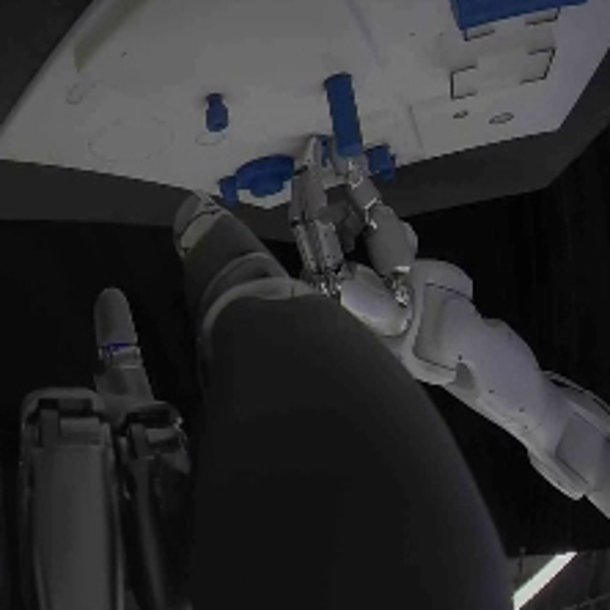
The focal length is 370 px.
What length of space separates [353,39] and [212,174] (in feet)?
0.68

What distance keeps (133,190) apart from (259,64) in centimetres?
21.7

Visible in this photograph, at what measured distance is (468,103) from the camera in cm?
28.1

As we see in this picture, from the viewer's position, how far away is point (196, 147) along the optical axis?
0.905 feet

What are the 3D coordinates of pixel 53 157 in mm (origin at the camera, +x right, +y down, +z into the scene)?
(-169, -89, 212)

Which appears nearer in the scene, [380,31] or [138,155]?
[380,31]

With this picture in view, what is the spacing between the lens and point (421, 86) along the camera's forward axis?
0.26m

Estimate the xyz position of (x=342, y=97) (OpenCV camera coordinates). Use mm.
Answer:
(24, -94, 203)

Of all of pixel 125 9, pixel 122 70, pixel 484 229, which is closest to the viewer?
pixel 125 9

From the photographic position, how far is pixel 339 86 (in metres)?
0.20

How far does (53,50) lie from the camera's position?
0.14m

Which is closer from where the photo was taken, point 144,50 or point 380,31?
point 144,50

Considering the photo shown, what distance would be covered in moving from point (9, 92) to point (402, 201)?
619 mm

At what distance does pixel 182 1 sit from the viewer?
0.391ft

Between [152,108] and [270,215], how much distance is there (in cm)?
36.7

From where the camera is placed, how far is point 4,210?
255 millimetres

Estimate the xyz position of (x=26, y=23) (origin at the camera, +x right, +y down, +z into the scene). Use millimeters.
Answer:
(-111, -104, 113)

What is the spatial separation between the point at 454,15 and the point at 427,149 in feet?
0.86

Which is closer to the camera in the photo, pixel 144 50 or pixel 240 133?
pixel 144 50

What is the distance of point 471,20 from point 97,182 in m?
0.29

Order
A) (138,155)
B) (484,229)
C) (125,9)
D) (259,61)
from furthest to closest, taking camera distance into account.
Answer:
(484,229), (138,155), (259,61), (125,9)

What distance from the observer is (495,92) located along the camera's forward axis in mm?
264

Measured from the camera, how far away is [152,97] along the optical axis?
170mm
